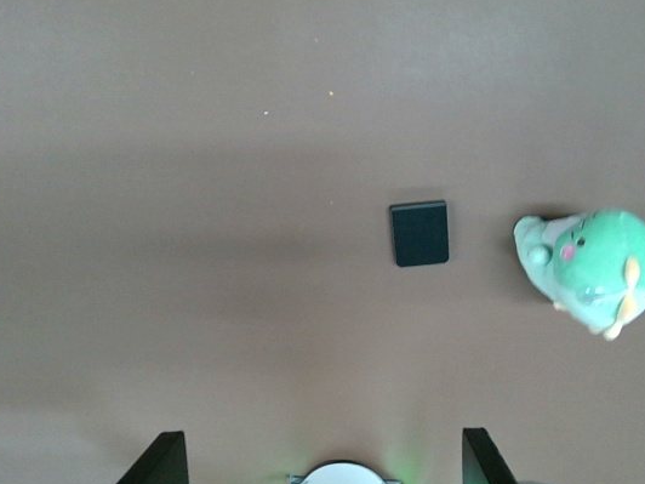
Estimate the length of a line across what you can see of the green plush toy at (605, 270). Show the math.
Real size ≈ 13.9 cm
Endpoints: (557, 219), (643, 310)
Size in the image = √((643 − 557)² + (310 − 219)²) = 125 px
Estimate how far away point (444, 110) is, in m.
0.567
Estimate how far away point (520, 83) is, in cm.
55.2
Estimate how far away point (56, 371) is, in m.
0.722
